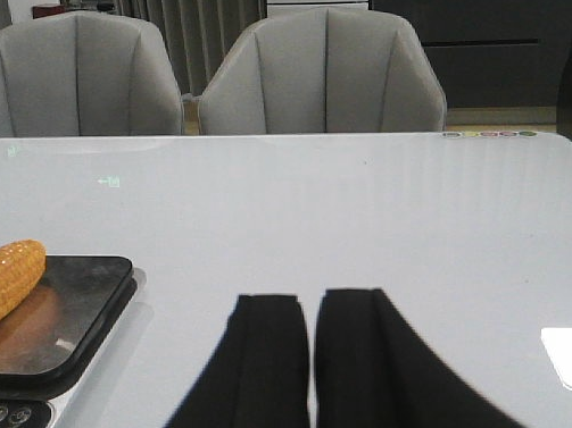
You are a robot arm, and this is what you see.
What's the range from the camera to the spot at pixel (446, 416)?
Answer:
7.4 cm
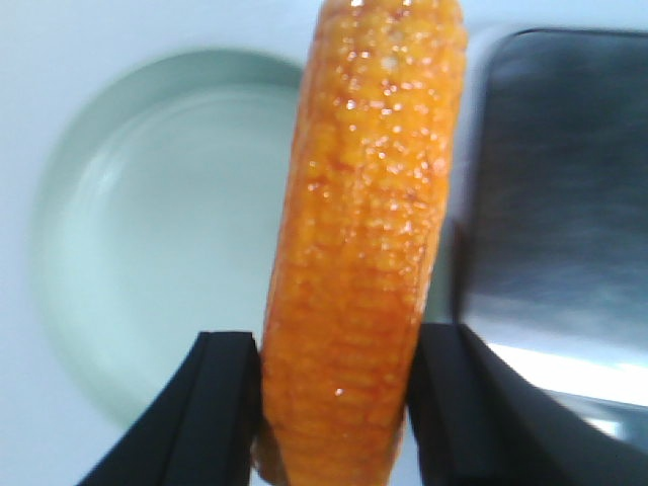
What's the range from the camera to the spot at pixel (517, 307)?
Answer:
20.0 cm
